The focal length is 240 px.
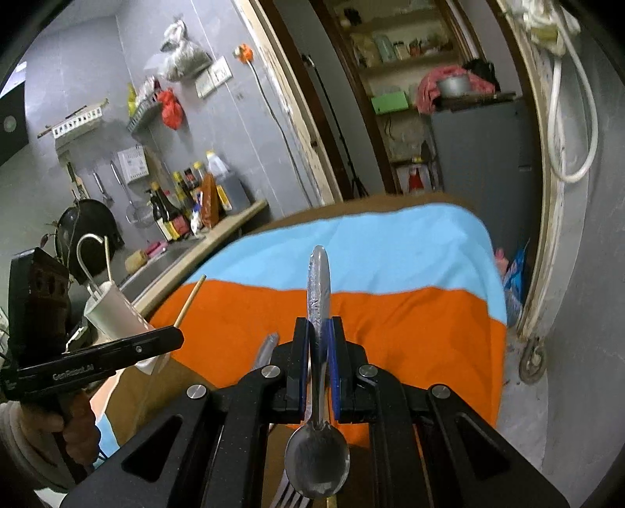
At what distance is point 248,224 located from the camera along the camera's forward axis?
0.866 meters

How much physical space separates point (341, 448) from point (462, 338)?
0.459 ft

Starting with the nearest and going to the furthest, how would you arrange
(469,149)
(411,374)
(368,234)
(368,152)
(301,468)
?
(301,468)
(411,374)
(368,234)
(469,149)
(368,152)

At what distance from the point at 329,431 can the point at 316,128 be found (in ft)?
2.477

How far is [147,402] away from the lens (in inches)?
8.42

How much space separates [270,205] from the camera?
2.774ft

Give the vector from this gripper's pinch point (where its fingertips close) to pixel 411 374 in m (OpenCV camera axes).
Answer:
(0.075, 0.050, 0.034)

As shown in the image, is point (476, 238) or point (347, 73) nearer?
point (476, 238)

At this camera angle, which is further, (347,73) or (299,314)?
(347,73)

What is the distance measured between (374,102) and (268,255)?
1.585m

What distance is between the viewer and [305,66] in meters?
0.604

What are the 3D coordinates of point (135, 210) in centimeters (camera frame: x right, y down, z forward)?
(-80.5, -23.9, 84.3)

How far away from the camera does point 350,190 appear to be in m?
0.823

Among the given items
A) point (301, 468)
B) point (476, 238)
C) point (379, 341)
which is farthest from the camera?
point (476, 238)

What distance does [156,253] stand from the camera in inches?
34.53

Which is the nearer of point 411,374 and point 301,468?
point 301,468

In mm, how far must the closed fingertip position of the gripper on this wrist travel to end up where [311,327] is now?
15

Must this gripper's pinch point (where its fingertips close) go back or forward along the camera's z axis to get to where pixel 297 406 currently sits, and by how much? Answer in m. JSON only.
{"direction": "back", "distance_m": 0.063}

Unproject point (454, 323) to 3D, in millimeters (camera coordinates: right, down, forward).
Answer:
(124, 53, 181)

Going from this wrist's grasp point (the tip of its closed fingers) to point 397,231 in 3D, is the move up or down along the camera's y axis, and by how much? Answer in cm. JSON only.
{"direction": "up", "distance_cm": 7.8}

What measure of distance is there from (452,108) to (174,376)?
44.37 inches

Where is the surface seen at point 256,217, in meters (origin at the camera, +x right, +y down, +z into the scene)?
(-0.219, -0.174, 0.881)

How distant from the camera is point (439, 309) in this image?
19.7 centimetres

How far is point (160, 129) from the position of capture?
81.9cm

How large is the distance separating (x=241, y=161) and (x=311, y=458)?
0.861 meters

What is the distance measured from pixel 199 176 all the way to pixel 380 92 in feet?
4.892

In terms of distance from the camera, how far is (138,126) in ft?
2.436
